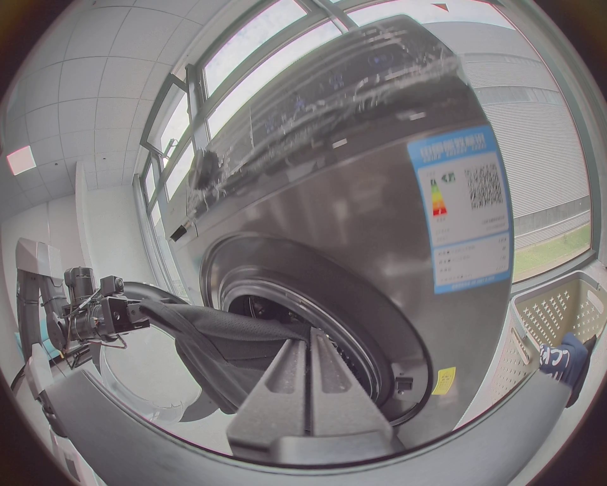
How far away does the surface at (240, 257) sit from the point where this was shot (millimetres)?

219 mm

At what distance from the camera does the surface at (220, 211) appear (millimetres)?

203 mm

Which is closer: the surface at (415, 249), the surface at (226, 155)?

The surface at (415, 249)

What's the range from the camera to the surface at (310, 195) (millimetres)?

135 mm

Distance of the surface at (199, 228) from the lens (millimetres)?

247 mm

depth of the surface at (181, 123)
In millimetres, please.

1423 mm

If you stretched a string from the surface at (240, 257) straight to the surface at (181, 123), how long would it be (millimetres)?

2335 mm

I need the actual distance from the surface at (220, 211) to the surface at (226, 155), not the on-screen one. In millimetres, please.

73 mm

